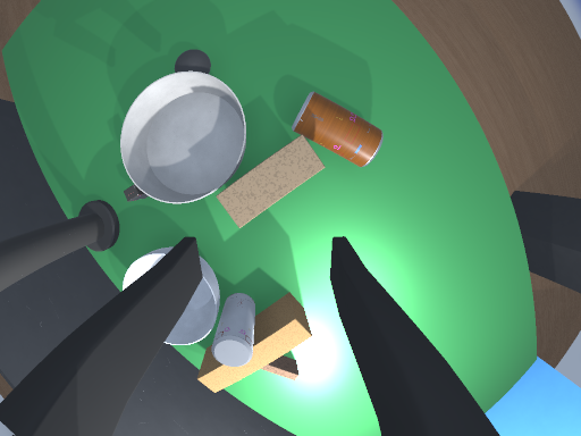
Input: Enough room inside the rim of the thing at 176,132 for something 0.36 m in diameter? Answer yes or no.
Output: No
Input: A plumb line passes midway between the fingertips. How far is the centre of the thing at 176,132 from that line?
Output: 0.15 m
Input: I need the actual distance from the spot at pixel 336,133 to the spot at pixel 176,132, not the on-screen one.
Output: 0.24 m
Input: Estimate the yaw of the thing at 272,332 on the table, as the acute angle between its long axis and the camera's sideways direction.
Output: 37°
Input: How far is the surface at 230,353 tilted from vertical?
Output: 90°
